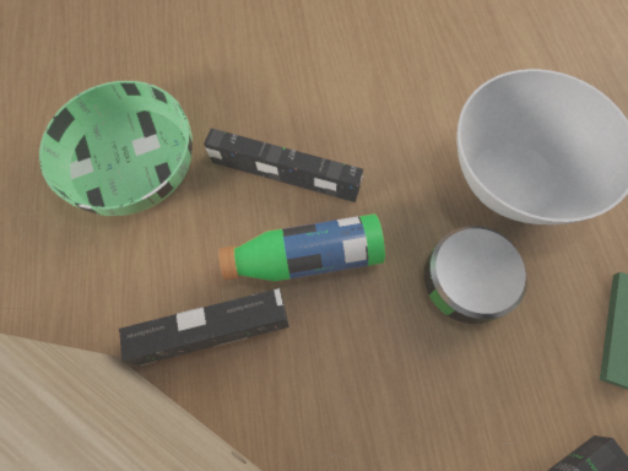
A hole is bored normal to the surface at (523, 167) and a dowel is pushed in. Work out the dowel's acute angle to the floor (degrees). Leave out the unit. 90
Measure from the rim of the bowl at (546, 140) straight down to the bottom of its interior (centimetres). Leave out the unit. 7.0
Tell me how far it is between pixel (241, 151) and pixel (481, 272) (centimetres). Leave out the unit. 24.8
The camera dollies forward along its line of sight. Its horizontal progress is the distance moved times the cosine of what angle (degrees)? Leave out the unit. 70
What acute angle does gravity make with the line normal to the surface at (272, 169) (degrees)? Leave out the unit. 90
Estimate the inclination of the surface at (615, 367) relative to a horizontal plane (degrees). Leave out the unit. 1
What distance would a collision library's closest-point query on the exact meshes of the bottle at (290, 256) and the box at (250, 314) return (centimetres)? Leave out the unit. 1.2
